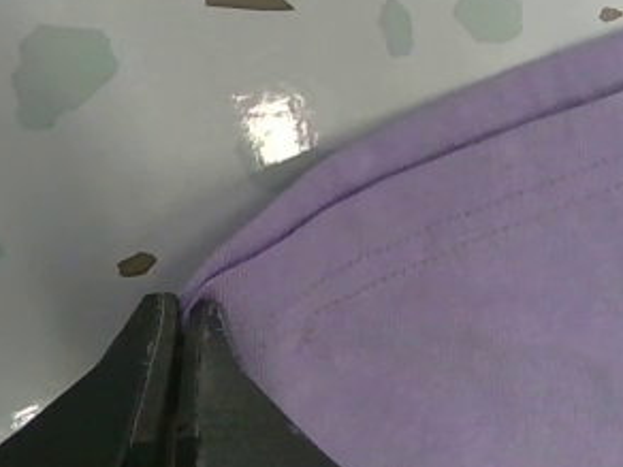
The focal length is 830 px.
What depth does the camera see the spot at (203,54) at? approx. 0.158 metres
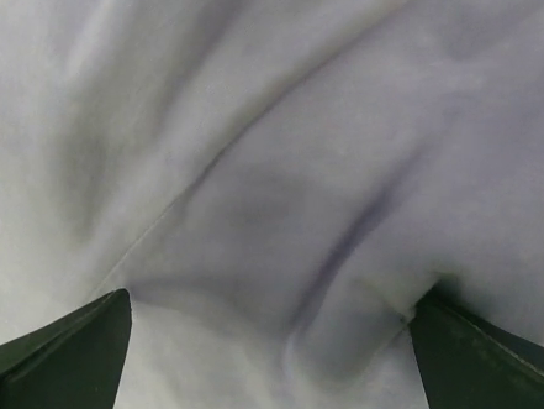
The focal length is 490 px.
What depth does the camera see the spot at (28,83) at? approx. 0.140 metres
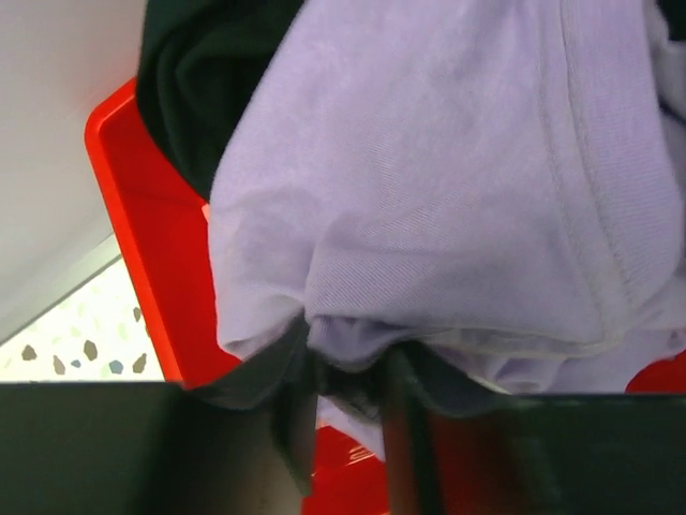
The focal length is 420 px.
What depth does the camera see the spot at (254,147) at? approx. 0.137 metres
